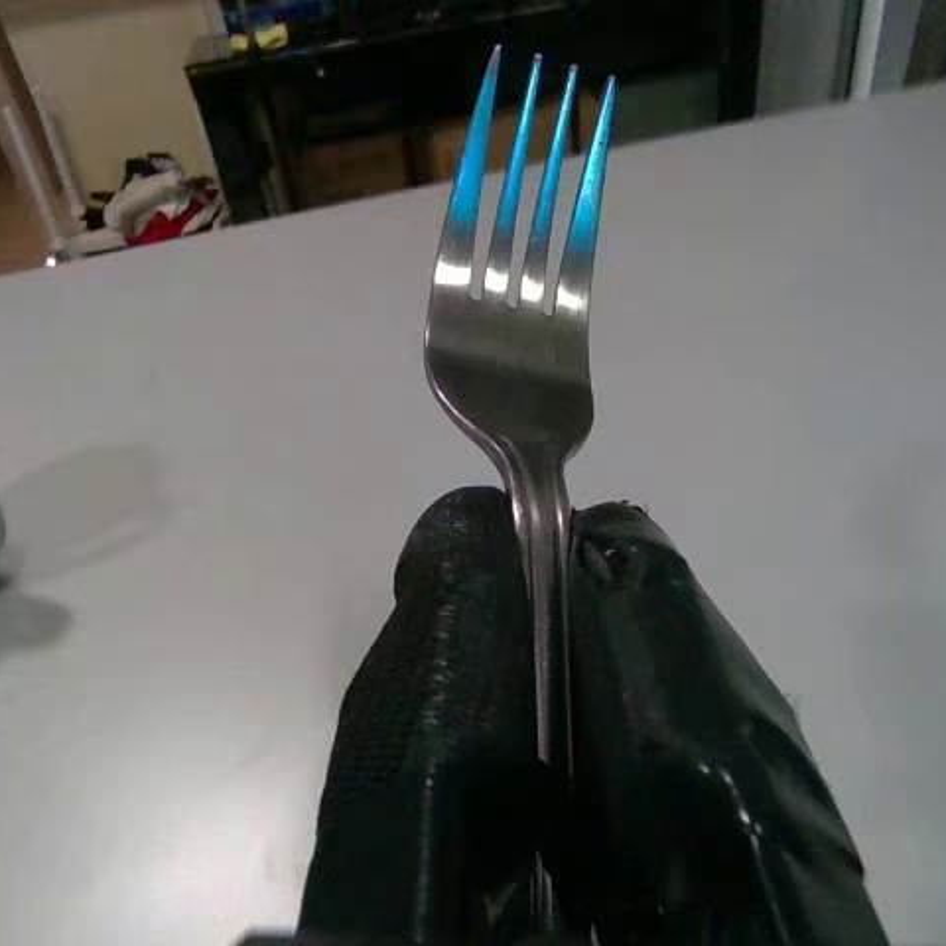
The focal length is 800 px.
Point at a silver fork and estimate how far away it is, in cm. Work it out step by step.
Position in the image: (507, 345)
Edge pixels: (442, 405), (591, 414)
Span in the image = √((591 - 442)² + (414 - 405)²) = 149 px
Actual span ≈ 2.2 cm
Depth = focal length × actual span / span in the image = 800 × 2.2 / 149 = 11.8 cm
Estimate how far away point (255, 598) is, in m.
0.300
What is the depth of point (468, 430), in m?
0.113
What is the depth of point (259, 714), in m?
0.253
